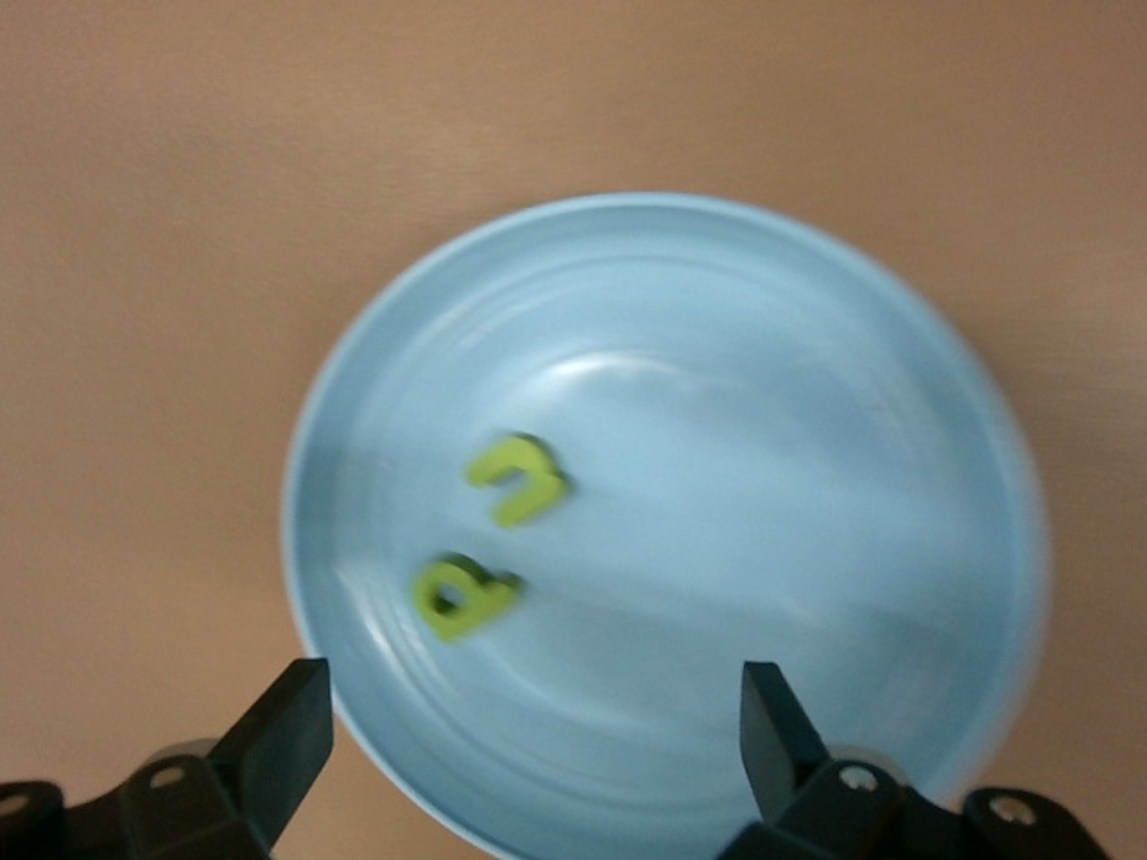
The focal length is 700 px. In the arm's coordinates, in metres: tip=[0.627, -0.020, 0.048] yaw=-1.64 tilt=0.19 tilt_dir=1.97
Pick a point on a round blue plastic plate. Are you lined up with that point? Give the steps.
Round blue plastic plate: at (794, 461)
Going straight down, the gripper lands at: (573, 613)
Gap right in the image ≈ 0.064 m
Gap up in the image ≈ 0.050 m
Image right, in the arm's axes = (cos(yaw), sin(yaw)) = (cos(-1.64), sin(-1.64)) = (-0.069, -0.998)
Image up, in the arm's axes = (-sin(yaw), cos(yaw)) = (0.998, -0.069)
Move = gap right × image right + gap up × image up = 0.064 × (-0.069, -0.998) + 0.050 × (0.998, -0.069) = (0.045, -0.067) m
Target = tip + move = (0.627, -0.020) + (0.045, -0.067) = (0.672, -0.087) m
Distance to move = √(0.045² + (-0.067)²) = 0.081 m
Lined up (within 0.02 m)? 0.081 ≥ 0.02, so no
